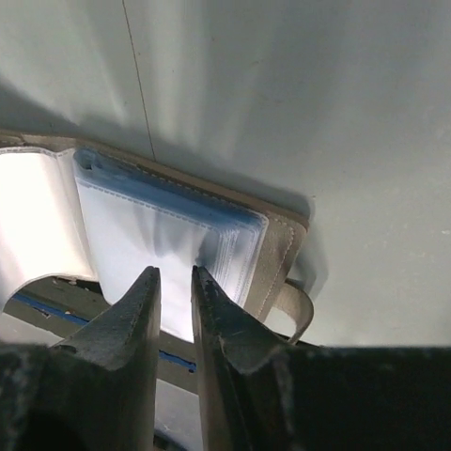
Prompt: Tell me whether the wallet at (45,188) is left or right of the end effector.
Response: left

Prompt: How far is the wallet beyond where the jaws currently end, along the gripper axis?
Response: approximately 24 millimeters

